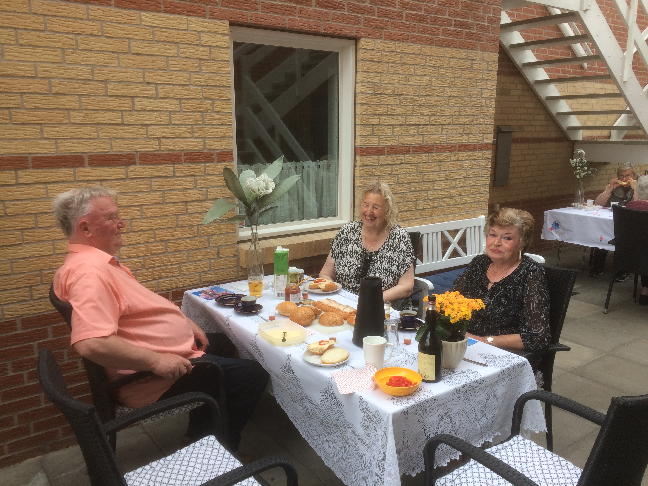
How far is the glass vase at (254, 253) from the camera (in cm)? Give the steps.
Endpoints: (255, 232), (255, 280)
Real span ≈ 26.5 cm
Span in pixels = 280 - 232 = 48 px
Focal length ≈ 540 px
Depth = focal length · real span / span in pixels = 540 · 26.5 / 48 = 298.1 cm
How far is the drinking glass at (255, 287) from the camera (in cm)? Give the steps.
Endpoints: (257, 273), (256, 297)
Real span ≈ 12.3 cm
Span in pixels = √((257 - 256)² + (297 - 273)²) = 24 px
Depth = focal length · real span / span in pixels = 540 · 12.3 / 24 = 276.8 cm
